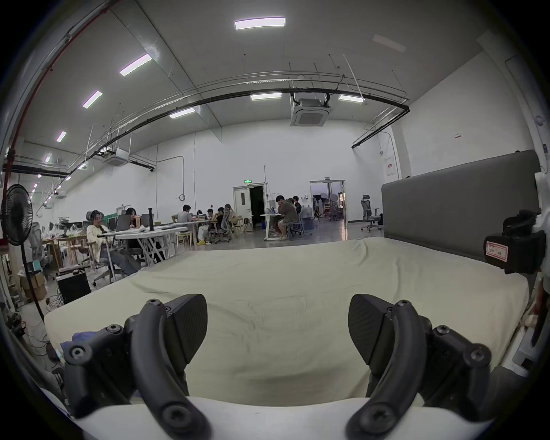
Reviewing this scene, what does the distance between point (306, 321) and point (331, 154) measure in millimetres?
7964

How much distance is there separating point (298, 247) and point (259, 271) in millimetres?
609

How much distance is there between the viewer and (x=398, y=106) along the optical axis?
3116 millimetres

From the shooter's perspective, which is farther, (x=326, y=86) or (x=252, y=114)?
(x=252, y=114)

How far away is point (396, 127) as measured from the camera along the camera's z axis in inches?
223.90

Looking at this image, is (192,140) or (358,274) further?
(192,140)

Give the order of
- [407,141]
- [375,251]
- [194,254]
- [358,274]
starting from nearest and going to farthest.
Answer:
[358,274]
[375,251]
[194,254]
[407,141]

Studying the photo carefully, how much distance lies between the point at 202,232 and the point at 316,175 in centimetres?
541.1

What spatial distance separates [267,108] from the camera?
19.752 feet

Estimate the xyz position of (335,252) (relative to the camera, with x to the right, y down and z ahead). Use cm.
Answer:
(42.3, 22.5, 108.2)

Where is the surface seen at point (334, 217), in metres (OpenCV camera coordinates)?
(2.872, -0.129, 7.634)

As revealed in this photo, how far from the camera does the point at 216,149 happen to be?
23.126 ft

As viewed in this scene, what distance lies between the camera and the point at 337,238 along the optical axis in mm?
4283

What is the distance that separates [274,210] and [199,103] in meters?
3.708

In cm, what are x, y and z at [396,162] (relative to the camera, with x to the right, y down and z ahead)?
(571.6, -273.2, 599.8)

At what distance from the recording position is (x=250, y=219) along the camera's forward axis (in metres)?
7.277

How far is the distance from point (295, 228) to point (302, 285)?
4.613 meters

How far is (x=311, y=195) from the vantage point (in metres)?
7.210

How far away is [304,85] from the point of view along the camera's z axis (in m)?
4.257

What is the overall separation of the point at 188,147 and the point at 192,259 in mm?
8025

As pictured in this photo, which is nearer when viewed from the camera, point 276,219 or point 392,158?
point 276,219

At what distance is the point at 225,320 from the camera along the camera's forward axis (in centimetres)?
42.2

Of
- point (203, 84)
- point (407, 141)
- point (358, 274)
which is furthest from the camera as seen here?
point (407, 141)
